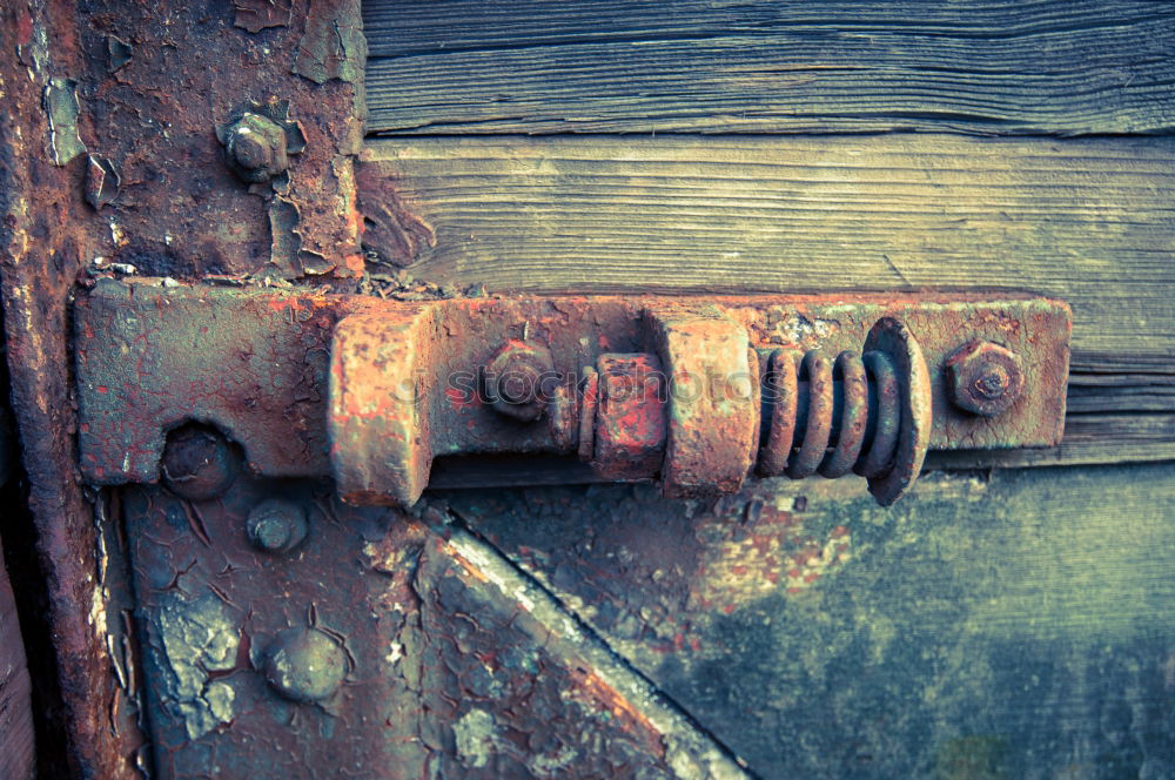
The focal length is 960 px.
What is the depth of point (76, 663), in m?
0.294
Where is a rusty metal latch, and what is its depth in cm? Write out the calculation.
Location: (562, 385)
Opposite edges: (82, 378), (1062, 385)
Size in pixels = √((1062 - 82)² + (385 - 378)²) = 980 px
Real size ≈ 29.4 cm
Depth = focal length · real size / size in pixels = 960 · 29.4 / 980 = 28.8 cm
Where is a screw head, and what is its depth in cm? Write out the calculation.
Location: (304, 665)
Opposite edges: (264, 660), (346, 668)
Size in pixels = √((346 - 264)² + (668 - 660)²) = 82 px
Real size ≈ 2.7 cm
Depth = focal length · real size / size in pixels = 960 · 2.7 / 82 = 31.6 cm
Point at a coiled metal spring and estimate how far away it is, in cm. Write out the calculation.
Location: (848, 412)
Opposite edges: (764, 424), (928, 401)
Size in pixels = √((928 - 764)² + (424 - 401)²) = 166 px
Real size ≈ 4.6 cm
Depth = focal length · real size / size in pixels = 960 · 4.6 / 166 = 26.6 cm
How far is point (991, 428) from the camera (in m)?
0.312
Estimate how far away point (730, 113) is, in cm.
31.9
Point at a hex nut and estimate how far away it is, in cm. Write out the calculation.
Location: (984, 378)
Opposite edges: (946, 369), (1022, 387)
Size in pixels = √((1022 - 946)² + (387 - 369)²) = 78 px
Real size ≈ 2.5 cm
Depth = focal length · real size / size in pixels = 960 · 2.5 / 78 = 30.8 cm
